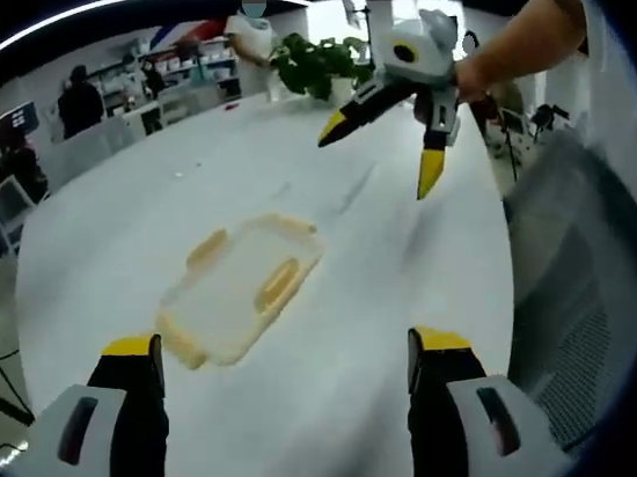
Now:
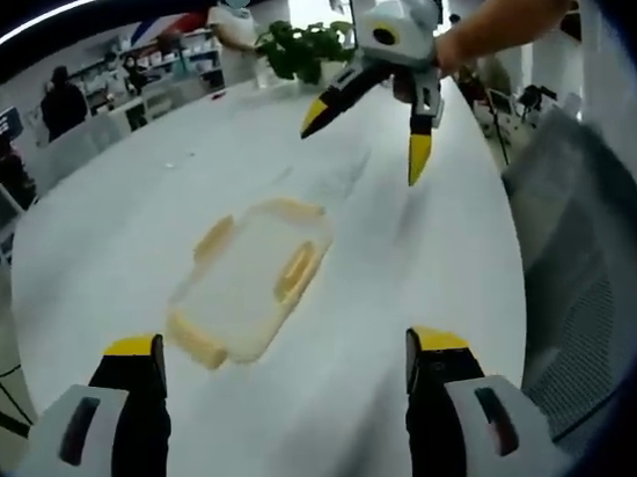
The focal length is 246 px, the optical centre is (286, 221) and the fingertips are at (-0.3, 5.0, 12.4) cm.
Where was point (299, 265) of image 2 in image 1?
[280, 280]
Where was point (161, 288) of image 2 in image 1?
[155, 290]
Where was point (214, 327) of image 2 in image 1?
[200, 331]
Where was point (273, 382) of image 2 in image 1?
[253, 385]
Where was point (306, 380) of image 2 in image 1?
[286, 385]
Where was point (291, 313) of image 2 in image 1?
[271, 323]
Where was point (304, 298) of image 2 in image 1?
[285, 310]
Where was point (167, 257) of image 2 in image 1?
[164, 262]
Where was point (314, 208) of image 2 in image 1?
[306, 226]
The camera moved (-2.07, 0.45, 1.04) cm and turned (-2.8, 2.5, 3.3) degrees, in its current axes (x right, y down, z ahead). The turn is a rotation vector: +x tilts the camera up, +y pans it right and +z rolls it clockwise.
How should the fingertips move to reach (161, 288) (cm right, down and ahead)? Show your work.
In image 1: (155, 290)
Lens distortion: too large to triangulate
Estimated depth ~ 23.0 cm
Right of the camera ~ -13.2 cm
Down from the camera ~ 7.2 cm
Offset = (right, down, depth) - fingertips = (-13.2, 7.2, 23.0) - (-0.3, 5.0, 12.4) = (-12.9, 2.2, 10.6) cm
Is that point where the fingertips would close? no
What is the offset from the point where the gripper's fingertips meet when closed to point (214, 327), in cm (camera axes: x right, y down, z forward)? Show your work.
In image 1: (200, 331)
Lens distortion: too large to triangulate
Estimated depth ~ 19.2 cm
Right of the camera ~ -6.2 cm
Down from the camera ~ 9.2 cm
Offset = (right, down, depth) - fingertips = (-6.2, 9.2, 19.2) - (-0.3, 5.0, 12.4) = (-5.9, 4.2, 6.8) cm
Is that point where the fingertips would close? no
